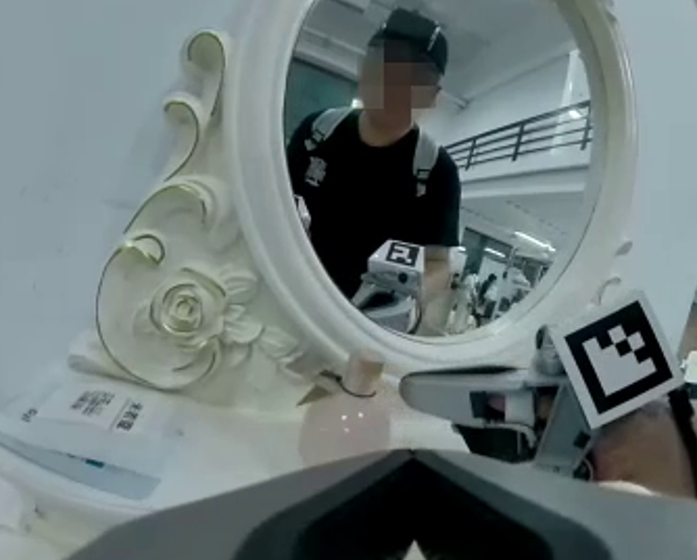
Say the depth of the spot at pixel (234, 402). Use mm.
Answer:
296 millimetres
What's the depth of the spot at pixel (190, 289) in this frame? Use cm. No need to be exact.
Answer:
26 centimetres
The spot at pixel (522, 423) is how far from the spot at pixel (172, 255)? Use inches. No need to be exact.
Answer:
12 inches
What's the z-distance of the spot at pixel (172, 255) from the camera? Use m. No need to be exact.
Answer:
0.26 metres
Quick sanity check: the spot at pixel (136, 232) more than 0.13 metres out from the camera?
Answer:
yes
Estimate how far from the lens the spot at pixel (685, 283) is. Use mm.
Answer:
544 millimetres
